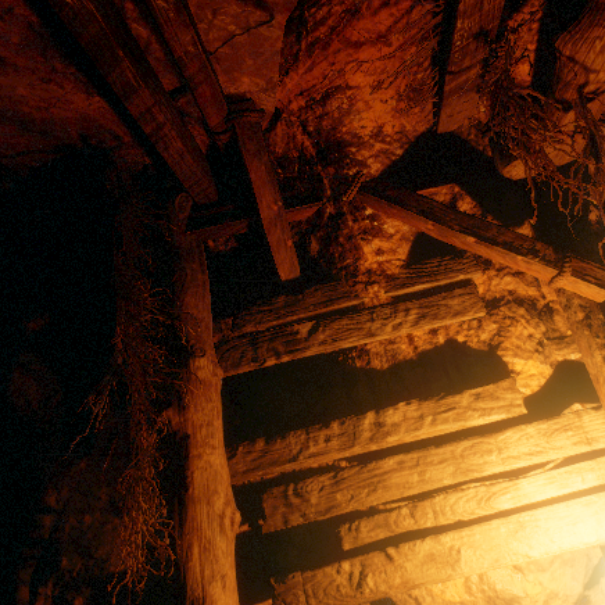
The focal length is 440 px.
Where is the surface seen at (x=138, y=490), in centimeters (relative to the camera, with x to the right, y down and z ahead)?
(-84, 97, 252)

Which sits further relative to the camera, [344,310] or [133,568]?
[344,310]

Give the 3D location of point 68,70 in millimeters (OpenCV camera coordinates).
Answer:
(-1319, -1339, 2640)

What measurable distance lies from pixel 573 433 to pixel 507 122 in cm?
202

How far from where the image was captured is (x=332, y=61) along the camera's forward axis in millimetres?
2544

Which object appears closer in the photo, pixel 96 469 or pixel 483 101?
pixel 483 101

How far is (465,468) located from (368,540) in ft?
2.44

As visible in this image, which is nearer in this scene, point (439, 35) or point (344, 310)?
point (439, 35)

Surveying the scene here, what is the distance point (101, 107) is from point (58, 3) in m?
0.97

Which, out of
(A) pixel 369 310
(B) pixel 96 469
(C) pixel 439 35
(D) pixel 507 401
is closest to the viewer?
(C) pixel 439 35

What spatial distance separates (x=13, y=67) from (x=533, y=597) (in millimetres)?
4506

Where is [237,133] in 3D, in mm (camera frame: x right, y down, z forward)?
(-407, -1106, 2901)

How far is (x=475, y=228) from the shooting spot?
2.84m

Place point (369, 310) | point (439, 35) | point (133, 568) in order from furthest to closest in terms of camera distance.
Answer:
point (369, 310) → point (439, 35) → point (133, 568)

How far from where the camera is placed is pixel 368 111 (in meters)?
2.84

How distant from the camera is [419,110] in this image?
10.1ft

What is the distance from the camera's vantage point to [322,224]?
335cm

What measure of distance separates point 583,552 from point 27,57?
4.67 metres

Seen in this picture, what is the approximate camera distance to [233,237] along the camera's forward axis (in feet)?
12.2

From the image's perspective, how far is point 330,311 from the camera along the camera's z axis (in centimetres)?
330

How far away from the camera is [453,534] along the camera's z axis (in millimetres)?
2696

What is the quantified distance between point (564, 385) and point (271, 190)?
2527 mm

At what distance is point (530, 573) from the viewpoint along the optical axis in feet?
9.52
